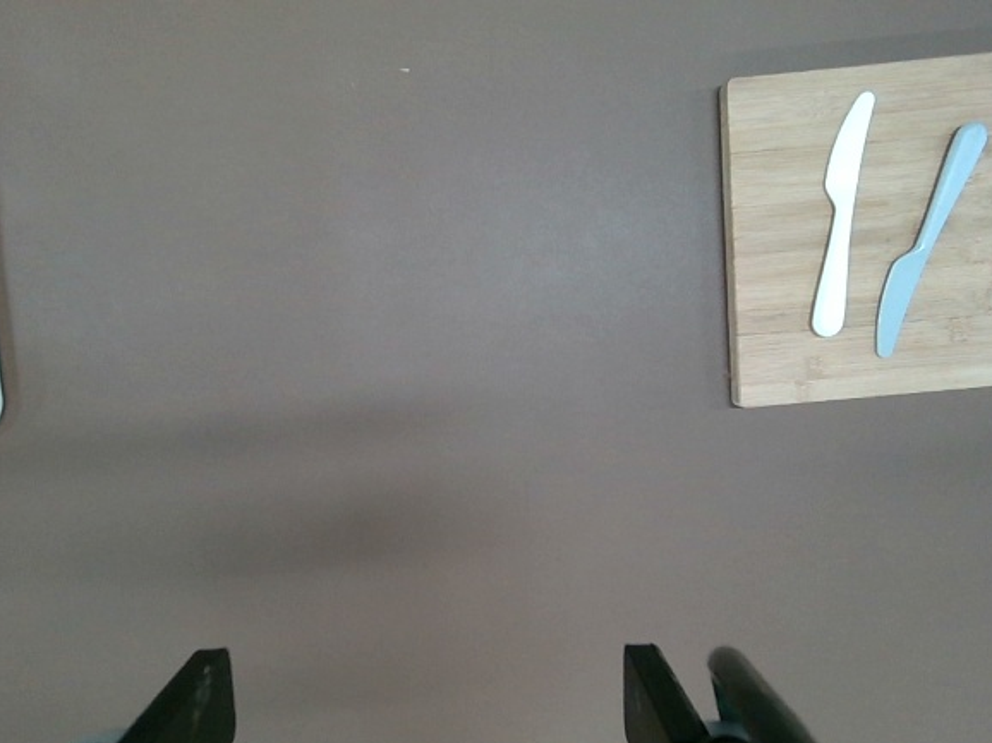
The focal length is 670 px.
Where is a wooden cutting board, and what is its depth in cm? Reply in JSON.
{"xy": [781, 119], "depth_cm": 47.0}
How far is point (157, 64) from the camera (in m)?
0.477
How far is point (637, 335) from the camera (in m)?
0.506
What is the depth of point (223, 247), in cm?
49.6
